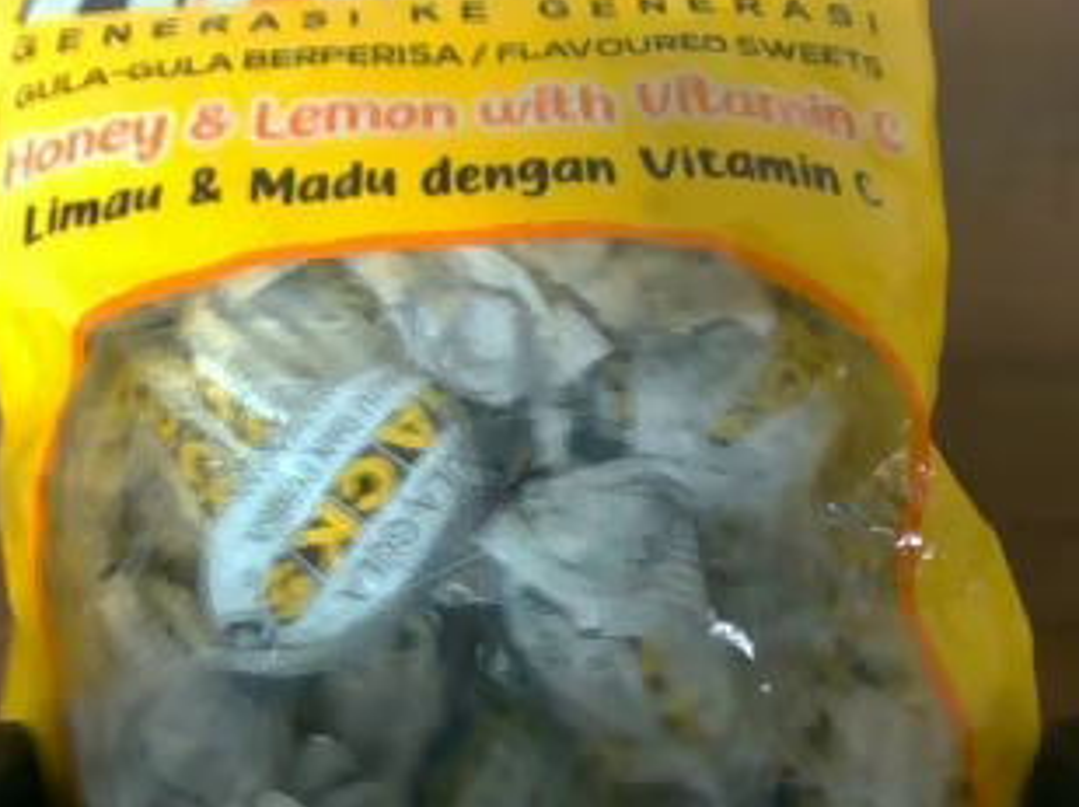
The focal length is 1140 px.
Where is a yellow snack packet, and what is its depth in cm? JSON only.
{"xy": [518, 686], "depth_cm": 8.7}
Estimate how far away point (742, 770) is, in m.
0.087
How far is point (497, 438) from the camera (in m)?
0.091
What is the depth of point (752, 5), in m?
0.118
